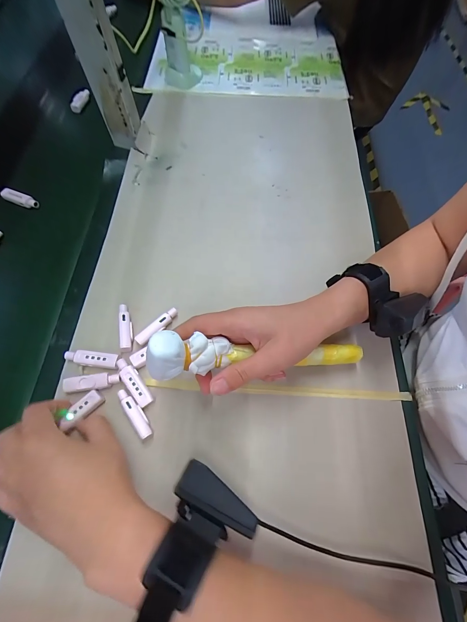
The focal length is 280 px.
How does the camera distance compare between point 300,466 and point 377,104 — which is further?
point 377,104

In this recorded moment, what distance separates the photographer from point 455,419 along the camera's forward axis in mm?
250

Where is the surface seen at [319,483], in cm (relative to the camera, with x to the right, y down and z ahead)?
(8.5, 17.1, 25.7)

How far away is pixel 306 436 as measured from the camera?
28.0cm

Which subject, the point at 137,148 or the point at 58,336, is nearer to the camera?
the point at 58,336

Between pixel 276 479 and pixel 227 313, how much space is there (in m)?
0.170

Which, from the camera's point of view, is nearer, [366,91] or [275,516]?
[275,516]

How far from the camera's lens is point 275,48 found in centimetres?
67.2

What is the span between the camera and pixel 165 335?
0.722 feet

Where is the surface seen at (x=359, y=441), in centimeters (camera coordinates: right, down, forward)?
(12.9, 13.7, 27.1)

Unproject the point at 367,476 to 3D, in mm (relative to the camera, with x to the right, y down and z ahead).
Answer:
(131, 164, 255)

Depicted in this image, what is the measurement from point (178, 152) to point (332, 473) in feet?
1.690

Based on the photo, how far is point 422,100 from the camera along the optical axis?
1.898 metres

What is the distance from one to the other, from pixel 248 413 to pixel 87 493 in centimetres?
15.3

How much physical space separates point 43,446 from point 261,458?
188 mm

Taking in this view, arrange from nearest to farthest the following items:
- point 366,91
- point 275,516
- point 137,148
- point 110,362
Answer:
point 275,516 → point 110,362 → point 137,148 → point 366,91

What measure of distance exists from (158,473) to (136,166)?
0.429 metres

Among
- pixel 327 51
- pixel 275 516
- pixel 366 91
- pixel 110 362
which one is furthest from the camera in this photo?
pixel 366 91

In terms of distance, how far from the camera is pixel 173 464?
255 millimetres

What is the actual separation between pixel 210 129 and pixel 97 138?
0.208 metres

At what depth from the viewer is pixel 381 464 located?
0.258 meters

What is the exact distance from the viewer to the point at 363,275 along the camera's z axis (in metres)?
0.281

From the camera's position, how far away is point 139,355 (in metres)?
0.305
